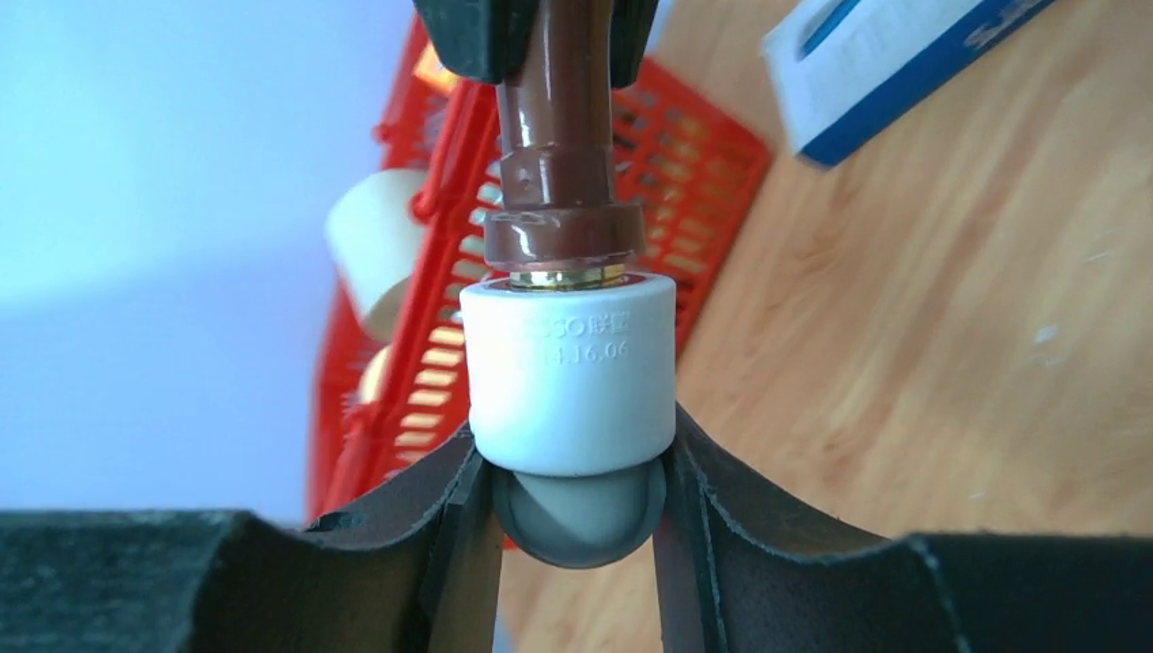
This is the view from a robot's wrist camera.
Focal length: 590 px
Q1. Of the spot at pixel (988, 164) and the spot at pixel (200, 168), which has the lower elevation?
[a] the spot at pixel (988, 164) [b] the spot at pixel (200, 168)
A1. [a] the spot at pixel (988, 164)

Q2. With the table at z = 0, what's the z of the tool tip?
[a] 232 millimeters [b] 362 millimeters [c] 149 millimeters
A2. [a] 232 millimeters

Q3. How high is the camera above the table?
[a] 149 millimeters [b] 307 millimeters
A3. [b] 307 millimeters

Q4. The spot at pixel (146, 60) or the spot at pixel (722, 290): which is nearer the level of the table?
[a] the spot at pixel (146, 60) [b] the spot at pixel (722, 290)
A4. [b] the spot at pixel (722, 290)

